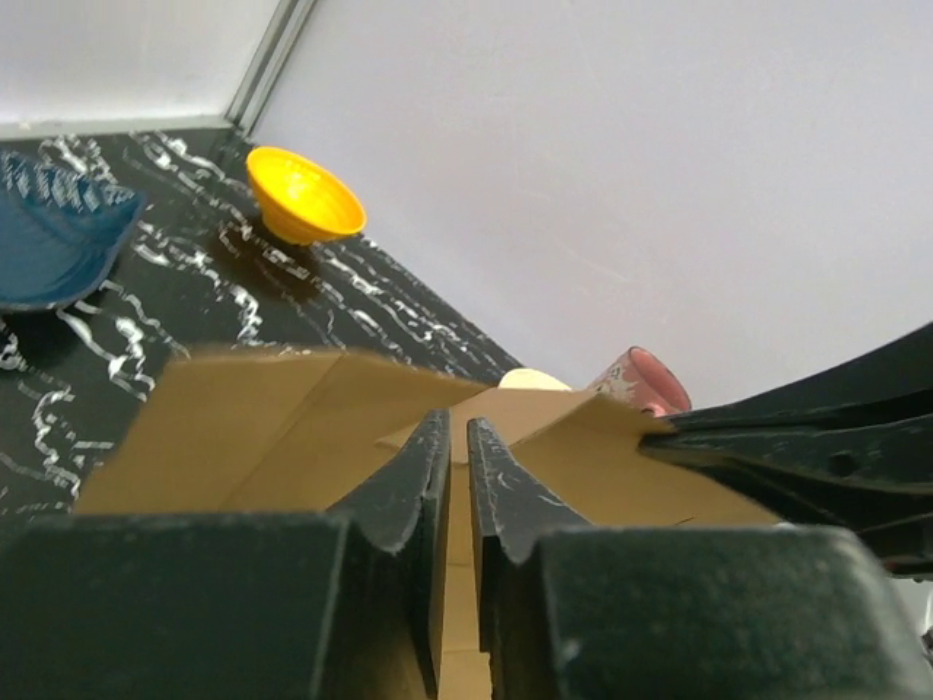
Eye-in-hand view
Is a right pan the correct fix for the blue dish at [66, 225] being off-centre?
1. no
2. yes
1
For a narrow frame that holds only half the photo, left or right, which half should go in so the part of the blue dish at [66, 225] is excluded?
1. right
2. left
1
